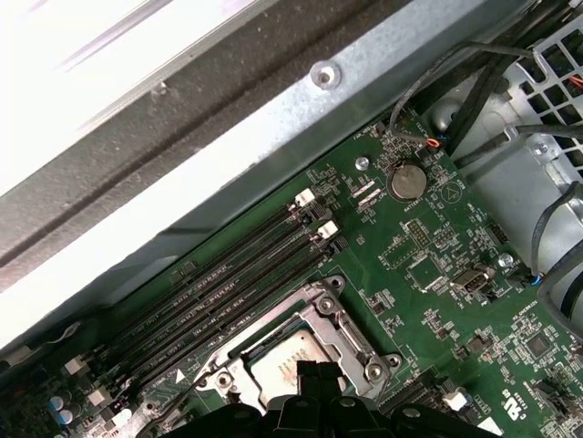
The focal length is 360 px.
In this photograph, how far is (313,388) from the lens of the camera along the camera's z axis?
123 millimetres

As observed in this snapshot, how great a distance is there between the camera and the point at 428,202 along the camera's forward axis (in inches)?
8.17

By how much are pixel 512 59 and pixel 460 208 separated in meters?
0.092

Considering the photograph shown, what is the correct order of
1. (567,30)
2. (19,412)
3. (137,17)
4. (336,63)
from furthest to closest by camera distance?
(137,17), (19,412), (567,30), (336,63)

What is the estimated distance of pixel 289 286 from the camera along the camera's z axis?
0.203 meters

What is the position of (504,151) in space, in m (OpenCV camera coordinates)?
(0.133, -0.046, 0.224)

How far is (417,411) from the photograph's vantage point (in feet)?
0.338

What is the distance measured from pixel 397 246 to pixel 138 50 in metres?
0.198

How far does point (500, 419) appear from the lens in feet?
0.678

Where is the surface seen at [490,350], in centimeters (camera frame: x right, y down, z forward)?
(11.6, 7.4, 20.7)

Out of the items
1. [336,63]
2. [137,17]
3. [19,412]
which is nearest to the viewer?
[336,63]

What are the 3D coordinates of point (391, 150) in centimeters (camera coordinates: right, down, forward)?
(5.8, -4.3, 20.8)

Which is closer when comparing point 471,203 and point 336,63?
point 336,63

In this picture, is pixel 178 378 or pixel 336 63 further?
pixel 178 378

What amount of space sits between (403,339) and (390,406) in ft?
0.126

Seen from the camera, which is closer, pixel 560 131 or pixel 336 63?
pixel 336 63

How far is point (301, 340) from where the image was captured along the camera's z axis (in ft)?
0.646

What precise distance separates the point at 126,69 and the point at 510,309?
274 millimetres

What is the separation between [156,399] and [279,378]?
7.1 centimetres

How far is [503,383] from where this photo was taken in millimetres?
207

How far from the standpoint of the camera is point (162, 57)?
0.222 metres

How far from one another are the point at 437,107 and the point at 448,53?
6.1 centimetres

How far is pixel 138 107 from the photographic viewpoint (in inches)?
2.13
